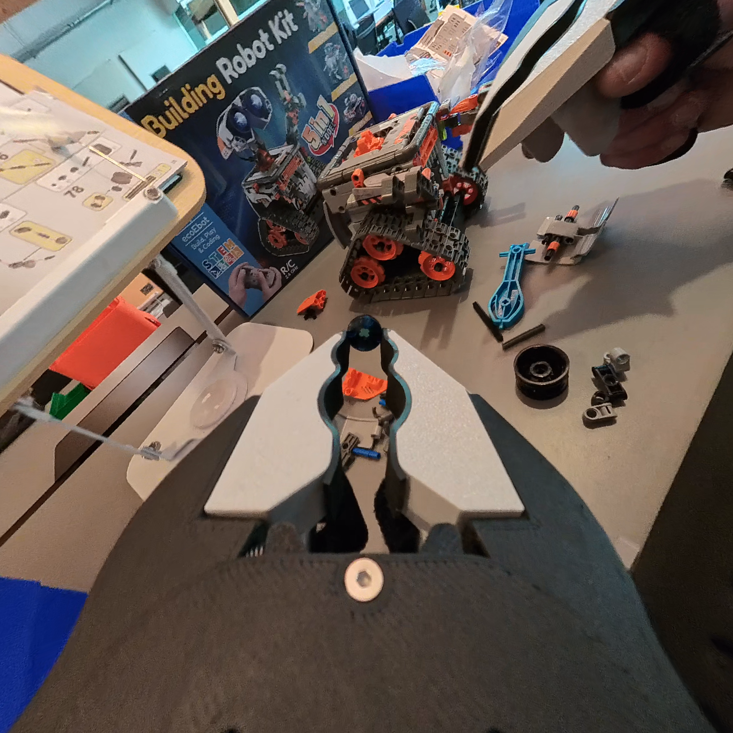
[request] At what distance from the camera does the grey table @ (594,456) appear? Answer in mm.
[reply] 169 millimetres.
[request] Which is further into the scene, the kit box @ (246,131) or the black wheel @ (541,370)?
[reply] The kit box.
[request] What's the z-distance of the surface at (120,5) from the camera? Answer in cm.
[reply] 460.0 centimetres.
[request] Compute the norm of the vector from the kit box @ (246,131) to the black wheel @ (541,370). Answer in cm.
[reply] 38.8 centimetres.
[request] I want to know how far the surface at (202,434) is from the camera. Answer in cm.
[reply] 31.5 centimetres.
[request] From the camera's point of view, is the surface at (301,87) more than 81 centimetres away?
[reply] No.
